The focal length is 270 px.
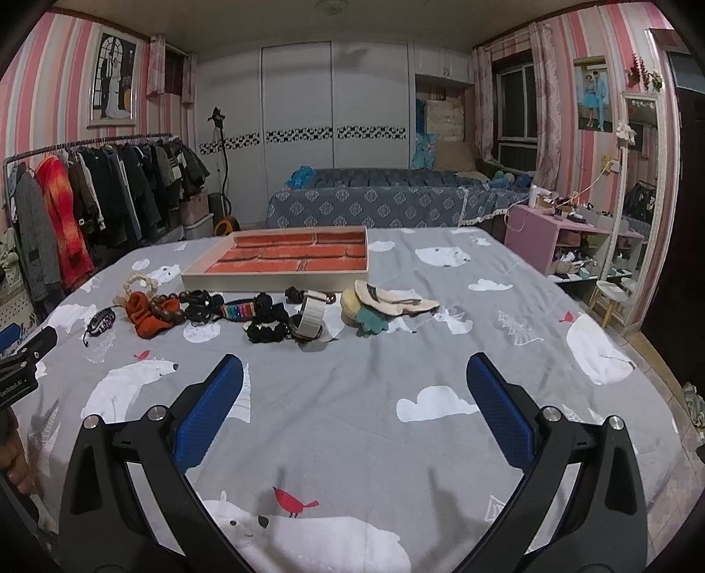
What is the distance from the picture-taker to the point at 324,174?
121.82 inches

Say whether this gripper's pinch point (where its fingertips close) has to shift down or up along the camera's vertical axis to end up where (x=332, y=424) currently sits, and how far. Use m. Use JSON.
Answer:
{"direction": "down", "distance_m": 0.085}

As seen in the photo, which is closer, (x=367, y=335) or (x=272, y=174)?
(x=367, y=335)

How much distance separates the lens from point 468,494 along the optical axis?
0.137 meters

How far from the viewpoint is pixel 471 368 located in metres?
0.101

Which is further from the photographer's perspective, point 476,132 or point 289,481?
point 476,132

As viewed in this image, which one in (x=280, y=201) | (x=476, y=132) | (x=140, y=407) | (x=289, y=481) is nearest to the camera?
(x=289, y=481)

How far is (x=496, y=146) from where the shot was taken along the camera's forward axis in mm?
2906

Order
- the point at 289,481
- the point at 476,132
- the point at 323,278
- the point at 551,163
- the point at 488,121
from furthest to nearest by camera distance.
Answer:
the point at 476,132, the point at 488,121, the point at 551,163, the point at 323,278, the point at 289,481

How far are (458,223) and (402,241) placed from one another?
51.51 inches

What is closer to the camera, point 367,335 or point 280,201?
point 367,335

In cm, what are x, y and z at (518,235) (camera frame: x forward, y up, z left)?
(161.3, 31.0, -115.4)

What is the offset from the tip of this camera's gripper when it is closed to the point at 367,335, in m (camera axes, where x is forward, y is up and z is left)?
(0.188, -0.029, -0.018)

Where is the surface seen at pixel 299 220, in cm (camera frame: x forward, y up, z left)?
(162.5, 37.0, 31.9)

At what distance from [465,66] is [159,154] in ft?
12.789

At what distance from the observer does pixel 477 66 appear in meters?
2.420

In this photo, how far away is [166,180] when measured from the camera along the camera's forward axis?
70.19 inches

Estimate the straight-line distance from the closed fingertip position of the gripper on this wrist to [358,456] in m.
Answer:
0.110

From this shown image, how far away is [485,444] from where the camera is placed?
17.3 centimetres

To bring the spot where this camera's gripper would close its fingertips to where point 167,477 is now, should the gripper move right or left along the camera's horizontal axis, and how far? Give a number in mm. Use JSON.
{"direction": "left", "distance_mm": 43}

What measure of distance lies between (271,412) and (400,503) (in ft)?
0.445

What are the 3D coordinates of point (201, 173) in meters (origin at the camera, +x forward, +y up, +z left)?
(2.276, 1.075, 1.504)

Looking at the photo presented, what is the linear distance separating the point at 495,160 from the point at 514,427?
375.2 cm

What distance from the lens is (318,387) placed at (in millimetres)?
246

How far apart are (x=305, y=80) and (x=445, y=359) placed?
146.44 inches

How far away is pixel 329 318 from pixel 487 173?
339.2cm

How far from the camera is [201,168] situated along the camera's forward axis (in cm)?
229.3
